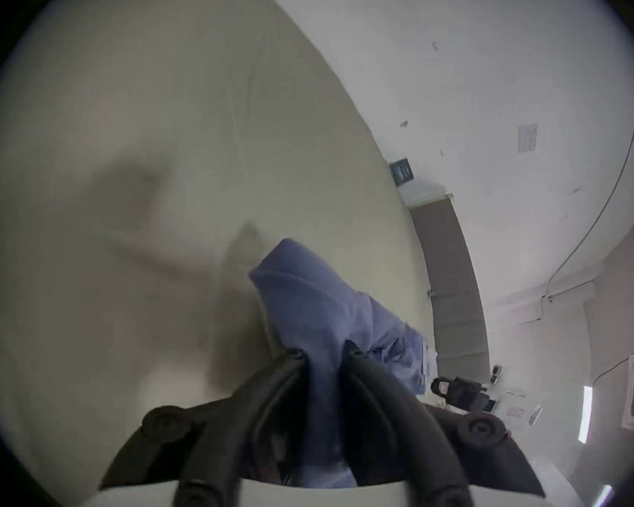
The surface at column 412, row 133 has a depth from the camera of 36.6 inches.
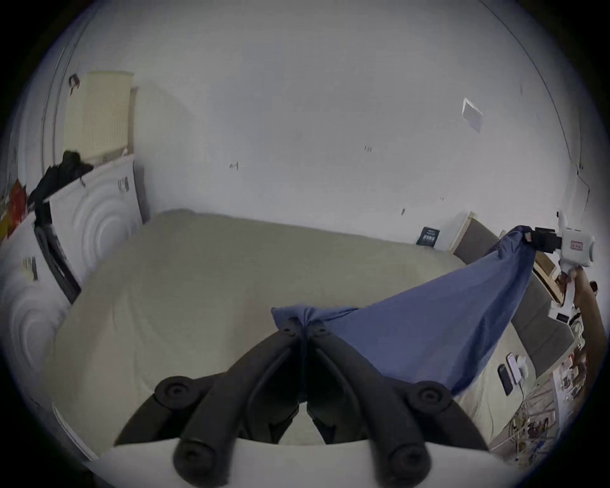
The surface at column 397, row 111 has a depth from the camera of 26.1 inches.
